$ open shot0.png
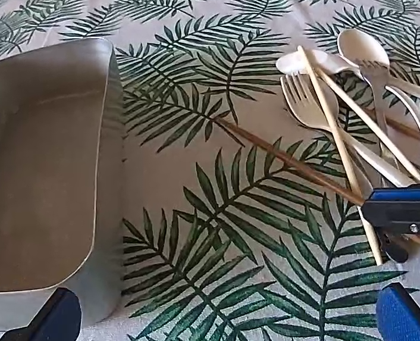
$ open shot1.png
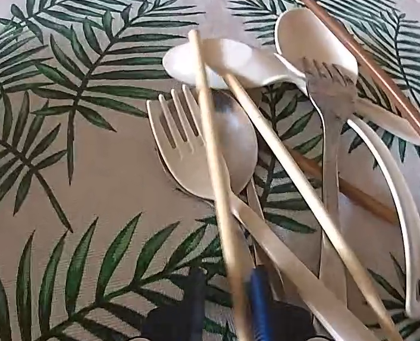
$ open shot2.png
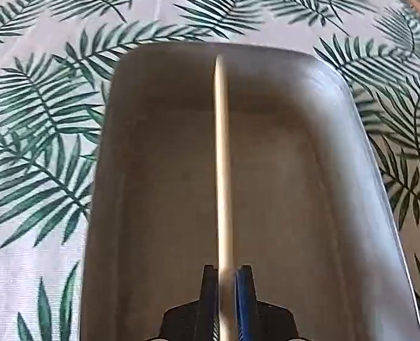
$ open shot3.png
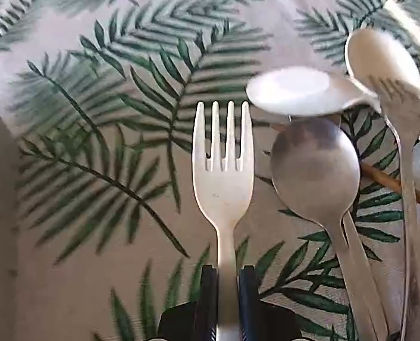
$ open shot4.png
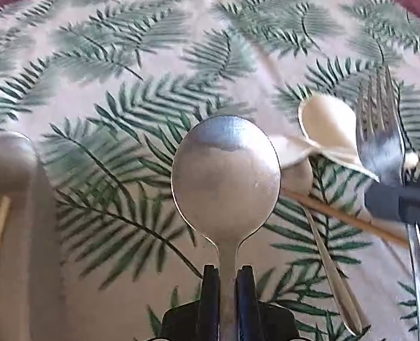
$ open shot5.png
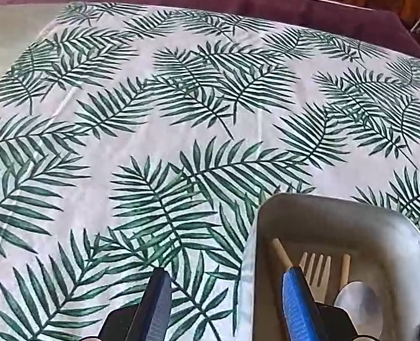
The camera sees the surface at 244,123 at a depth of 36.3 centimeters.
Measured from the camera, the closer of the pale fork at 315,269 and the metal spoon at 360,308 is the metal spoon.
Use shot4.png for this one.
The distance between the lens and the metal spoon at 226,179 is 14.5 centimeters.
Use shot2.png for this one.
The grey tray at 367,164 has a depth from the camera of 15.8 centimeters.
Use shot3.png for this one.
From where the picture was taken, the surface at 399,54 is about 19.9 centimeters away.
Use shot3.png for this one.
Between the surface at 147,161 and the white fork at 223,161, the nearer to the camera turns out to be the white fork at 223,161.
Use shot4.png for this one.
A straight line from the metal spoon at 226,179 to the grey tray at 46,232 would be 11.4 centimeters long.
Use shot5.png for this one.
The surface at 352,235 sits 25.1 centimeters from the camera.
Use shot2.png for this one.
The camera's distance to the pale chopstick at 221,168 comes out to 14.8 centimeters.
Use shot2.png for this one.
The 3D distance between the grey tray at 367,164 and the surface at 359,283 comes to 5.9 centimeters.
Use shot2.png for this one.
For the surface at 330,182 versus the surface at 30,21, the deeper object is the surface at 30,21.
